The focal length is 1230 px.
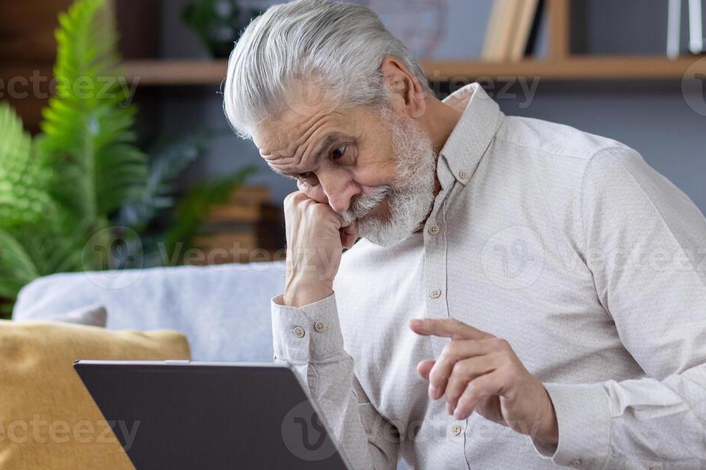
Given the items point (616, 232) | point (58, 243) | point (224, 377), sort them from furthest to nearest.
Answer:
point (58, 243)
point (616, 232)
point (224, 377)

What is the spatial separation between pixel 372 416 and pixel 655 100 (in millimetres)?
2171

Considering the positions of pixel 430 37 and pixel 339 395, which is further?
pixel 430 37

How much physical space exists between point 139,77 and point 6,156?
0.46 meters

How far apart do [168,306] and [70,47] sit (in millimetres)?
1129

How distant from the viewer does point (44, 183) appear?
3032 millimetres

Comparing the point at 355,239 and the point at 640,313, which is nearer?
the point at 640,313

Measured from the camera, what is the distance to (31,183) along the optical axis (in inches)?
119

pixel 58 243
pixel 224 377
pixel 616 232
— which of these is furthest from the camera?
pixel 58 243

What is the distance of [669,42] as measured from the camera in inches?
132

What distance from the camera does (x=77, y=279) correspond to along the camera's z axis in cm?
224

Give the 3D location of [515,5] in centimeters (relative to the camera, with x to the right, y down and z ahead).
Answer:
(43, -60, 322)

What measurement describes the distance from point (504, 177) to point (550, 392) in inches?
14.2

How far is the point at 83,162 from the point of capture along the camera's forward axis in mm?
3058

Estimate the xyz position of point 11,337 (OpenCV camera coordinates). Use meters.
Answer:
(-0.52, 0.16, 1.88)

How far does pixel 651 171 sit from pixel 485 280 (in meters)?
0.22

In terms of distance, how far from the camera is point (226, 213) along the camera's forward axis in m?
3.24

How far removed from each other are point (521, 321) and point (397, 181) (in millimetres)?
217

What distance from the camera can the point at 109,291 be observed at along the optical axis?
7.19 feet

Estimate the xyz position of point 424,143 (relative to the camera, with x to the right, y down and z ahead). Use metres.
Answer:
(0.09, -0.11, 1.46)

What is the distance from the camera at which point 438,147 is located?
150 cm

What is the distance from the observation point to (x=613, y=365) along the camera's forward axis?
4.44ft

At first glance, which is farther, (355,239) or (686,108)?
(686,108)
